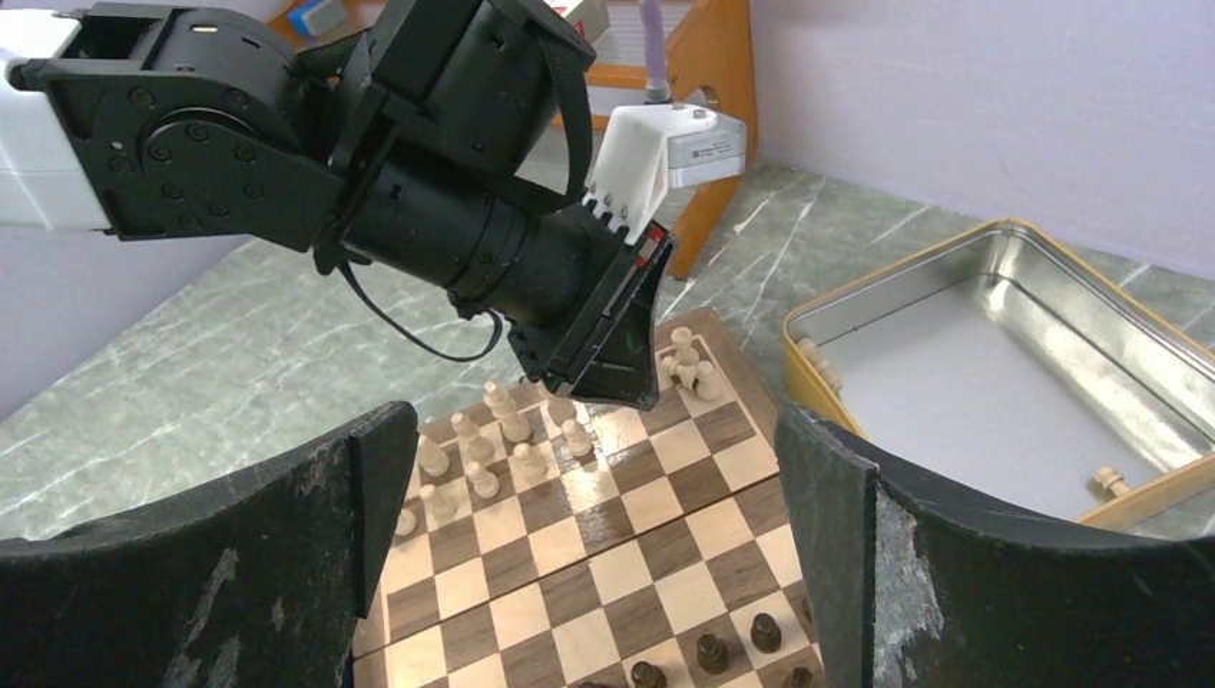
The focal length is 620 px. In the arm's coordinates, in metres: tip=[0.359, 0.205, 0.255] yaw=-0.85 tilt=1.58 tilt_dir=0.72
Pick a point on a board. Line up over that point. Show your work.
Board: at (676, 465)
Going straight down, the gripper lands at: (697, 656)
Offset right in the image ≈ -0.005 m
Offset up in the image ≈ 0.111 m
Image right, in the arm's axes = (cos(yaw), sin(yaw)) = (cos(-0.85), sin(-0.85)) = (0.660, -0.751)
Image up, in the arm's axes = (-sin(yaw), cos(yaw)) = (0.751, 0.660)
Move = offset right · image right + offset up · image up = -0.005 · (0.660, -0.751) + 0.111 · (0.751, 0.660) = (0.080, 0.077) m
New position = tip + move = (0.359, 0.205) + (0.080, 0.077) = (0.439, 0.282) m
Distance to move = √(0.080² + 0.077²) = 0.111 m
Lined up before the move (within 0.02 m)? 0.111 ≥ 0.02, so no
